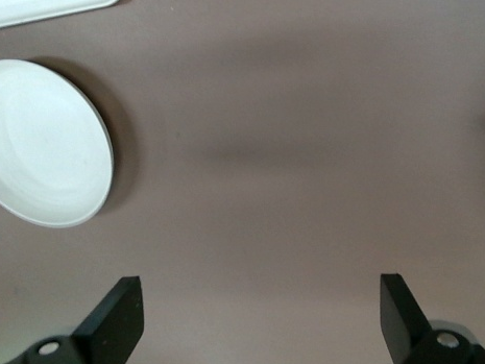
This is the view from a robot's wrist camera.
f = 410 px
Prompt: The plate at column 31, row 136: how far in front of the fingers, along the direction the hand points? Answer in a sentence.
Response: In the pointing direction, the distance still to close between the jaws and the plate at column 31, row 136 is 315 millimeters.

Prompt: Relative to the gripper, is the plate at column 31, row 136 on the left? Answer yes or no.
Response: Yes

